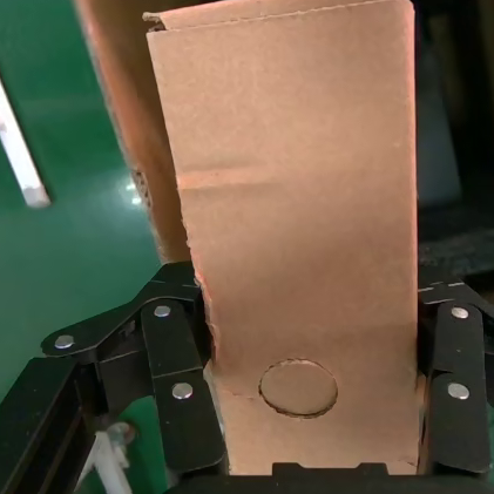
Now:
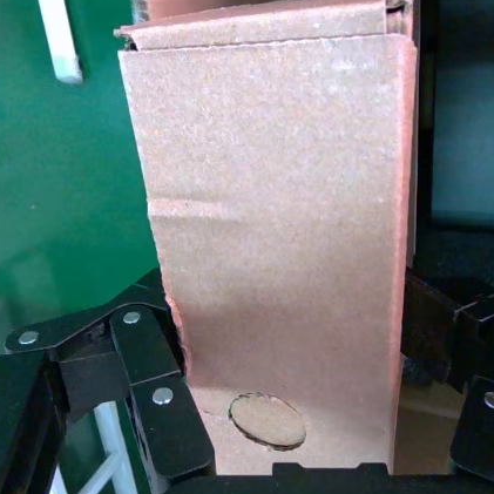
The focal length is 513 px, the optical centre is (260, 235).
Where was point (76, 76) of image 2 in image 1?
[44, 200]
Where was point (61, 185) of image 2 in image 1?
[42, 296]
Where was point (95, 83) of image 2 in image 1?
[62, 204]
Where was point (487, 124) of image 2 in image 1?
hidden
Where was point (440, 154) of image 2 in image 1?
hidden
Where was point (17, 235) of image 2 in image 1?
[8, 352]
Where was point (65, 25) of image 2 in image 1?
[25, 162]
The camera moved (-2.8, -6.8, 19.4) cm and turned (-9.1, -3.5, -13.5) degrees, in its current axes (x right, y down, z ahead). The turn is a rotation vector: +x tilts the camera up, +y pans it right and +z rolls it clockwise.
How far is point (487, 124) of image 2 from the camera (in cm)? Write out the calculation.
In image 1: hidden, so can't triangulate
Estimated depth: about 37.2 cm
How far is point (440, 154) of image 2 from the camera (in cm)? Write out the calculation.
In image 1: hidden, so can't triangulate
Estimated depth: about 39.6 cm
